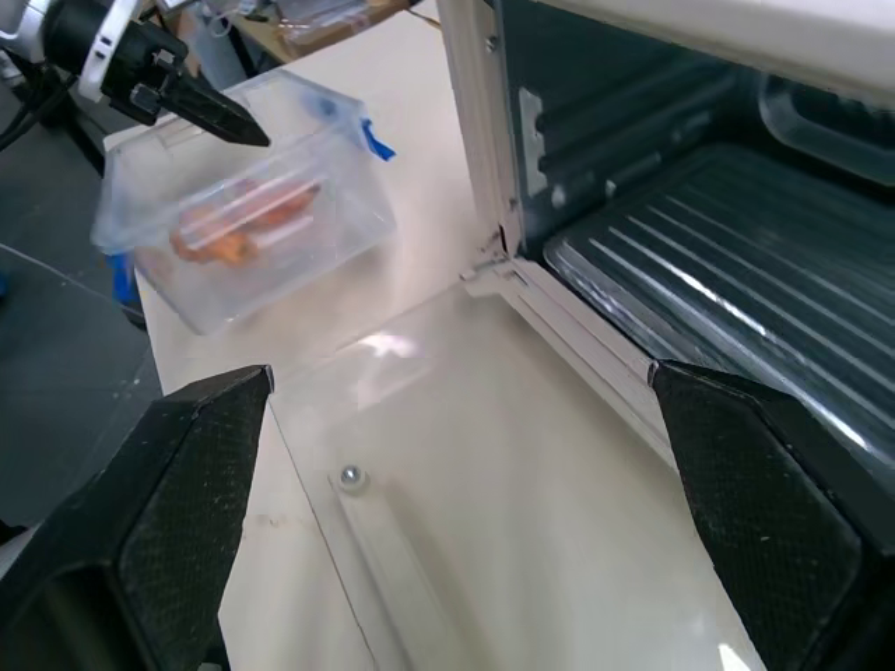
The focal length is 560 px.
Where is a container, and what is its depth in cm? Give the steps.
Position in the image: (228, 224)
Edges: (132, 256), (367, 133)
Span in the image = √((367 - 132)² + (256 - 133)²) = 265 px
Physical span ≈ 15.4 cm
Depth = focal length · physical span / span in the image = 560 · 15.4 / 265 = 32.5 cm
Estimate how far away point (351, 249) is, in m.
0.38
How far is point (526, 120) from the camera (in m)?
0.25
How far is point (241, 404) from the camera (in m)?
0.09
